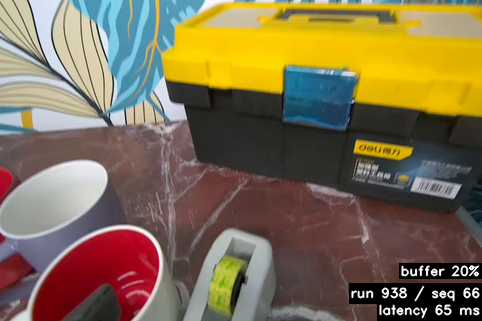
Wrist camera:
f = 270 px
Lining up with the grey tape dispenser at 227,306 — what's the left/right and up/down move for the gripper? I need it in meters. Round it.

left: 0.02; down: 0.10

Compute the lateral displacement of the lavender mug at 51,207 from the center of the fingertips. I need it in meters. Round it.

left: 0.20

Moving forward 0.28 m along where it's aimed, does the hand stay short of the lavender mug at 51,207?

No.

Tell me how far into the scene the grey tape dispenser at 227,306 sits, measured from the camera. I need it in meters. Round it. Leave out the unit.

0.19

